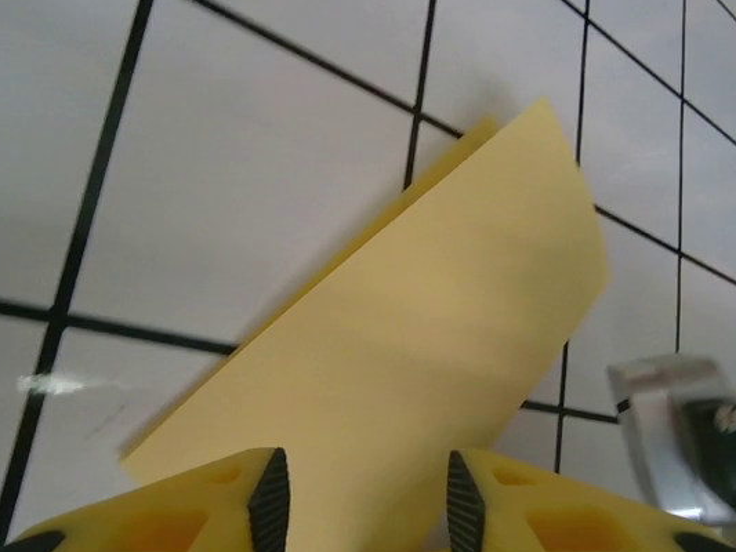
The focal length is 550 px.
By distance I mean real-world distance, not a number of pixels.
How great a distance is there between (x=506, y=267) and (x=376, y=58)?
0.10 m

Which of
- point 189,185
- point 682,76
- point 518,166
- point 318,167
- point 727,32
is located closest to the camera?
point 189,185

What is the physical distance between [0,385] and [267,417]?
2.69 inches

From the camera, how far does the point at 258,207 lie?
16.6 cm

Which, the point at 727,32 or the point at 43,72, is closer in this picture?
the point at 43,72

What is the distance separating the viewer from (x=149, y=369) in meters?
0.14

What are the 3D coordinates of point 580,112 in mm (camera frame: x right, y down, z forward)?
(106, -82, 272)

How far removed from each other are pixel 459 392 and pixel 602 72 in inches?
7.65

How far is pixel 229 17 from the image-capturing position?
0.17 meters

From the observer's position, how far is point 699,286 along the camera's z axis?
0.33 metres

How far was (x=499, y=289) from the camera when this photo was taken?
224mm

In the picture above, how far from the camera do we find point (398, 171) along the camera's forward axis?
20.0cm

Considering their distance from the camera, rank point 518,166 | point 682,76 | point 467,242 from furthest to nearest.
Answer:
point 682,76 > point 518,166 > point 467,242

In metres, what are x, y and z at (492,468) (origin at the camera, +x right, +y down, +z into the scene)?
(0.018, 0.029, 0.081)

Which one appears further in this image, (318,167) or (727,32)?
(727,32)

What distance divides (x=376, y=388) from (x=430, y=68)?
125 mm

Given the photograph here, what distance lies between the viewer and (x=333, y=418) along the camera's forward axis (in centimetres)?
17.4

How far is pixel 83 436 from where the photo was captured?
0.13 metres

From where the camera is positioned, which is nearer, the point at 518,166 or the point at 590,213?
the point at 518,166

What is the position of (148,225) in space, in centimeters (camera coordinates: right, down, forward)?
(-6.0, -1.4, 14.7)

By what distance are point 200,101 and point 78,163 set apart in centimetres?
4.0

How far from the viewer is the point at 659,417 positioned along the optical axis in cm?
13.8

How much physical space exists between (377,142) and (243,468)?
0.457 feet
